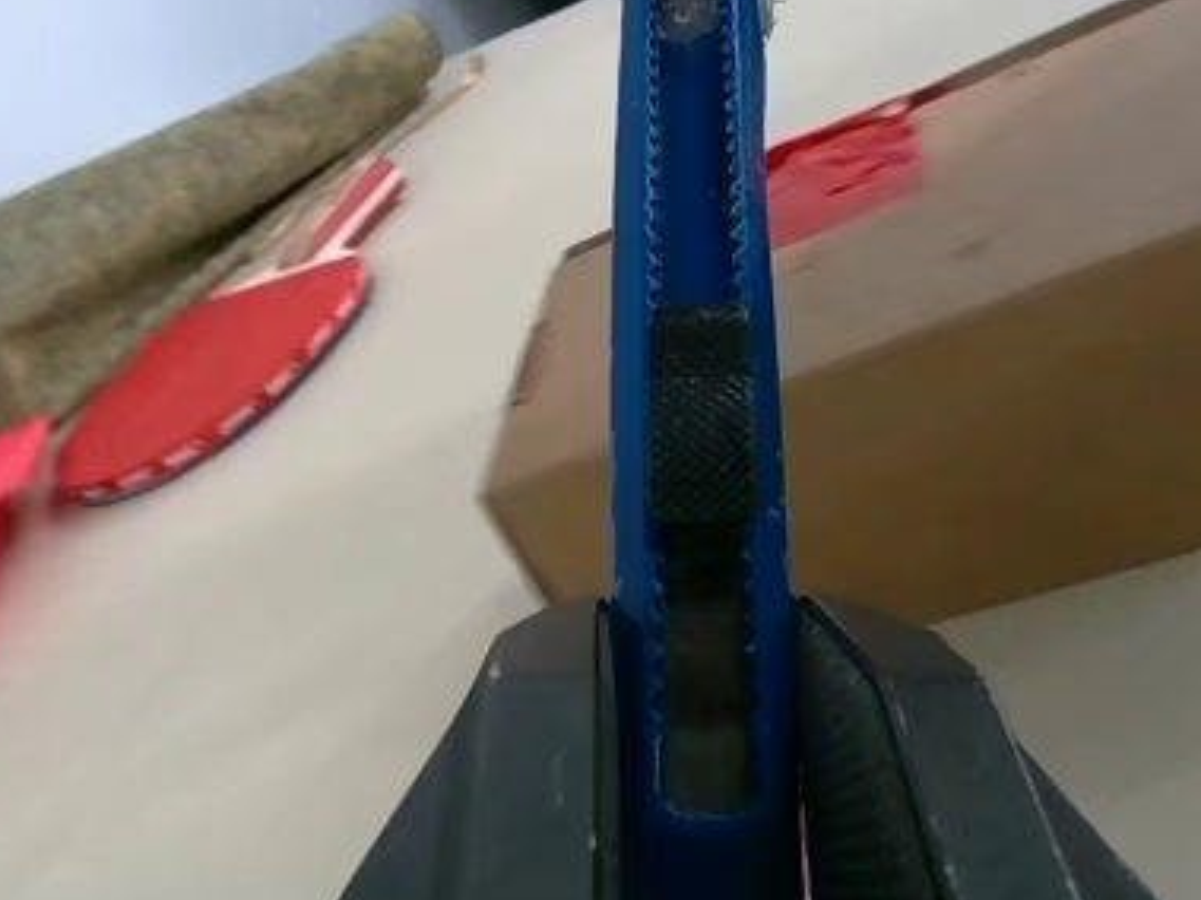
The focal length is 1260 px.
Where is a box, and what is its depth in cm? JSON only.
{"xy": [999, 350], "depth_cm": 19.0}
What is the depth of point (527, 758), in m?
0.071
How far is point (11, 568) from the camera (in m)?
0.549
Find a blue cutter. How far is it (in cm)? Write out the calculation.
Position in the image: (698, 404)
Edges: (609, 446), (783, 439)
Size in pixels = √((783 - 609)² + (446 - 439)²) = 174 px
True size ≈ 1.4 cm
Depth = focal length · true size / size in pixels = 1260 · 1.4 / 174 = 10.1 cm
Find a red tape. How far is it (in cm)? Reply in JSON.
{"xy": [844, 156], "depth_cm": 25.9}
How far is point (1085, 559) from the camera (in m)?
0.209
